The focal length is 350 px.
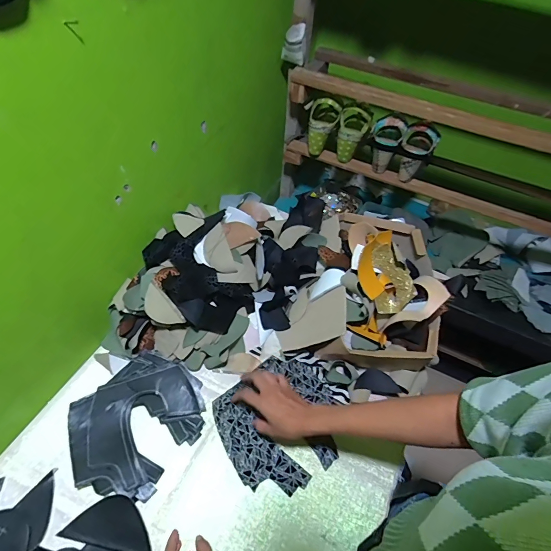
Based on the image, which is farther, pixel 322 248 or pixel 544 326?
pixel 544 326

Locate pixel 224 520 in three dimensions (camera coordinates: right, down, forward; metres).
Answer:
(-0.079, 0.384, 0.553)

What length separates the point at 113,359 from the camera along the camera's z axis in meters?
0.674

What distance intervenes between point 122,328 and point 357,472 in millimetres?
487

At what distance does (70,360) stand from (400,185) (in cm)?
87.6

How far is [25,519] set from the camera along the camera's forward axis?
53.0 cm

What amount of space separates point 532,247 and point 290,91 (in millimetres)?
906

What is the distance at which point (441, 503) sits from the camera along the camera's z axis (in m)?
0.278

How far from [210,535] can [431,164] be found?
1057 mm

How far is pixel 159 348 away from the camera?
681mm

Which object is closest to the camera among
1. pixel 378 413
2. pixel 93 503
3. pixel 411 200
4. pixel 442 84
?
pixel 378 413

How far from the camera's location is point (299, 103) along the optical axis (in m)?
0.921

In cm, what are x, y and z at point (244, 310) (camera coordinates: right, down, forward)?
(-6.8, 7.6, 76.9)

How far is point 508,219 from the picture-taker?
89.6 cm

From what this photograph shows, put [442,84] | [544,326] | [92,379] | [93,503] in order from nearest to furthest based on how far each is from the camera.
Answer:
[93,503] < [92,379] < [442,84] < [544,326]

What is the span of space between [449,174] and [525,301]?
433 mm

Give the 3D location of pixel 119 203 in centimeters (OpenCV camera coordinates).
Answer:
(-26.8, -12.4, 59.7)

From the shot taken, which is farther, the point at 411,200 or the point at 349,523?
the point at 411,200

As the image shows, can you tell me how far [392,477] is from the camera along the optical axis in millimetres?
608

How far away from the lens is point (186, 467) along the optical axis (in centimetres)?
58.9

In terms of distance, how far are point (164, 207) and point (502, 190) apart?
0.950 m

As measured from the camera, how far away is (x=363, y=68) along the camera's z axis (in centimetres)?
95.3

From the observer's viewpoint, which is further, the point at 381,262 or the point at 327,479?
the point at 381,262
